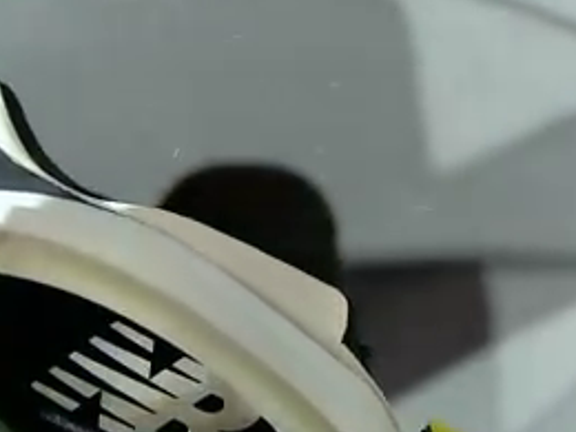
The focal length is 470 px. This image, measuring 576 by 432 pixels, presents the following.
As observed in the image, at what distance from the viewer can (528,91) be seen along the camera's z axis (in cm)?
19.5

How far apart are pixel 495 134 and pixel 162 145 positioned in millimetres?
142

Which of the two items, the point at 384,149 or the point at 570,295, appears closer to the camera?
the point at 384,149

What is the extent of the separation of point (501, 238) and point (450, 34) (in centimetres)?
9.7

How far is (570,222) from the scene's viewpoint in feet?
0.671

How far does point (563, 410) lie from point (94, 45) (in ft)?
0.976

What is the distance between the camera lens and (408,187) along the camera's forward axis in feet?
0.625

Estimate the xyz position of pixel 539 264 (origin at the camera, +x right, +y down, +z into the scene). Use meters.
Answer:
(0.121, 0.023, 0.204)

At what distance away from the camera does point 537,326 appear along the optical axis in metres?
0.207

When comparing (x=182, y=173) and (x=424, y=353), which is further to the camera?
(x=424, y=353)

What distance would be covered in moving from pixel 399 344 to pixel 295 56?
12.9cm

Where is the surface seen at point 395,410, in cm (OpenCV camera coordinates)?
(4.6, 9.0, 19.9)

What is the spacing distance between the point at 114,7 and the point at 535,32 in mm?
189

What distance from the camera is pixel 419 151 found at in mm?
190

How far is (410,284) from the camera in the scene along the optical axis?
7.66 inches

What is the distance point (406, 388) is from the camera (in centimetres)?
19.9

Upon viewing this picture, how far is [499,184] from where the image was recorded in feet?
0.645

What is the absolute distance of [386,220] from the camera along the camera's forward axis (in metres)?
0.191

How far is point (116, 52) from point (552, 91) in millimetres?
197

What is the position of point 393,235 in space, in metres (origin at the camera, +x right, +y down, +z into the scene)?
(0.044, 0.008, 0.191)
